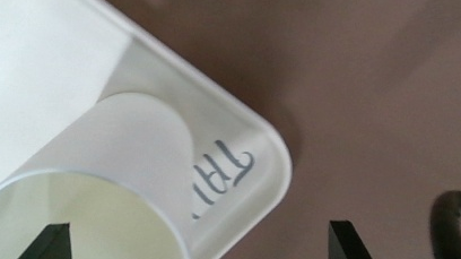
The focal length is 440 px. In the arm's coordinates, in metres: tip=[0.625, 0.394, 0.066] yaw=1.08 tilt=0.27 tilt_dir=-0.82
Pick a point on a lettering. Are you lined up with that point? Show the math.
Lettering: at (220, 175)
Going straight down, the gripper lands at: (199, 229)
Offset right in the image: about 0.001 m
Offset up in the image: about -0.020 m (measured in the arm's xy plane; from this camera angle, the point appears above the landing spot)
Image right, in the arm's axes = (cos(yaw), sin(yaw)) = (cos(1.08), sin(1.08)) = (0.471, 0.882)
Image up, in the arm's axes = (-sin(yaw), cos(yaw)) = (-0.882, 0.471)
Move = offset right * image right + offset up * image up = 0.001 * (0.471, 0.882) + (-0.020) * (-0.882, 0.471) = (0.018, -0.009) m
New position = tip + move = (0.625, 0.394) + (0.018, -0.009) = (0.643, 0.385) m
Length of the move = sqrt(0.018^2 + (-0.009)^2) = 0.02012 m
Lined up (within 0.02 m)? 0.02012 >= 0.02, so no
